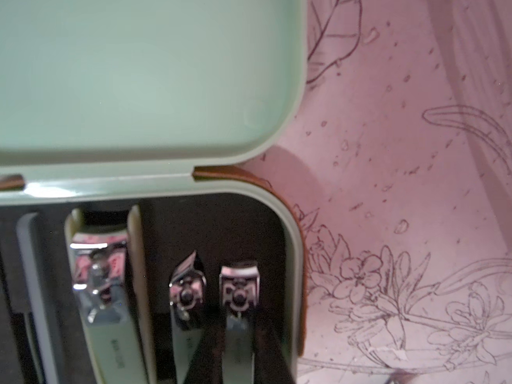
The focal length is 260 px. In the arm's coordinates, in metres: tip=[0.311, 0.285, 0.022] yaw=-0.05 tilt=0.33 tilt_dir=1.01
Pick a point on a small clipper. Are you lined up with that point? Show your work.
Small clipper: at (187, 284)
Spot straight below the gripper: (239, 328)
Offset right in the image ≈ -0.018 m
Offset up in the image ≈ 0.020 m
Image right, in the arm's axes = (cos(yaw), sin(yaw)) = (cos(-0.05), sin(-0.05)) = (0.999, -0.050)
Image up, in the arm's axes = (-sin(yaw), cos(yaw)) = (0.050, 0.999)
Move = offset right * image right + offset up * image up = -0.018 * (0.999, -0.050) + 0.020 * (0.050, 0.999) = (-0.017, 0.021) m
Target = tip + move = (0.311, 0.285) + (-0.017, 0.021) = (0.294, 0.306) m
Length of the move = sqrt((-0.017)^2 + 0.021^2) = 0.027 m
Lined up (within 0.02 m)? 0.027 >= 0.02, so no
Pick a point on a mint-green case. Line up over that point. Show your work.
Mint-green case: at (93, 72)
Spot straight below the gripper: (239, 328)
Offset right in the image ≈ -0.041 m
Offset up in the image ≈ 0.080 m
Image right, in the arm's axes = (cos(yaw), sin(yaw)) = (cos(-0.05), sin(-0.05)) = (0.999, -0.050)
Image up, in the arm's axes = (-sin(yaw), cos(yaw)) = (0.050, 0.999)
Move = offset right * image right + offset up * image up = -0.041 * (0.999, -0.050) + 0.080 * (0.050, 0.999) = (-0.037, 0.082) m
Target = tip + move = (0.311, 0.285) + (-0.037, 0.082) = (0.274, 0.367) m
Length of the move = sqrt((-0.037)^2 + 0.082^2) = 0.090 m
Lined up before moving (within 0.02 m)? 0.090 >= 0.02, so no
